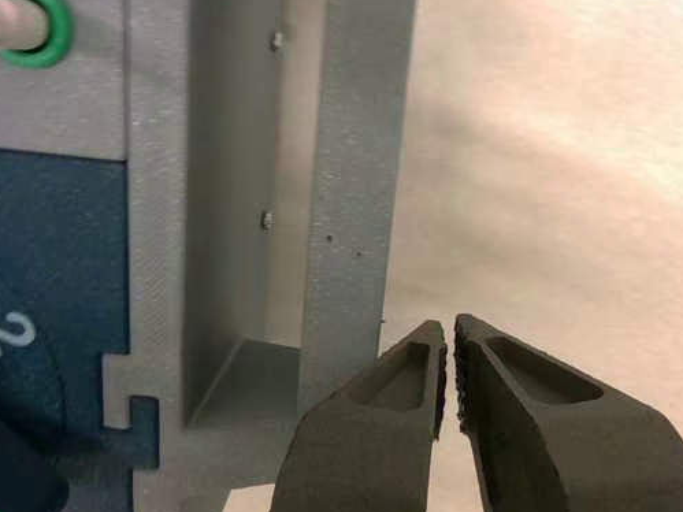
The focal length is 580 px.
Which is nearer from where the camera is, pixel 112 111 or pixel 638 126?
pixel 112 111

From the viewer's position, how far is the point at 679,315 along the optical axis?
0.20 meters

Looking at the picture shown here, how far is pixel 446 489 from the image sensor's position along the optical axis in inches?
8.91

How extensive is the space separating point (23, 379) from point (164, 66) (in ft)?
0.26

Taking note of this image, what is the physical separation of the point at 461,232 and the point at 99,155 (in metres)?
0.12

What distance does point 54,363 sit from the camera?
14.0cm

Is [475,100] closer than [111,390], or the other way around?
[111,390]

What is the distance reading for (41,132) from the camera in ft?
0.41

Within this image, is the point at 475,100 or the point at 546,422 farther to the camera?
the point at 475,100

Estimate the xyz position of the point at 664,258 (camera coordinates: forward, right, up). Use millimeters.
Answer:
(192, 113, -1)

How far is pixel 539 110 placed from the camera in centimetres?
18.3

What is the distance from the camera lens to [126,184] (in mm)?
127

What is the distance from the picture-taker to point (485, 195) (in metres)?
0.19

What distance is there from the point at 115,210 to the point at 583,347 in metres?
0.16

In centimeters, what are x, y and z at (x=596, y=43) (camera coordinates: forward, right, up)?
(17.5, 8.2, 6.9)

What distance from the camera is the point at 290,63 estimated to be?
187mm

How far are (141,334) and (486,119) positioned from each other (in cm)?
12.1
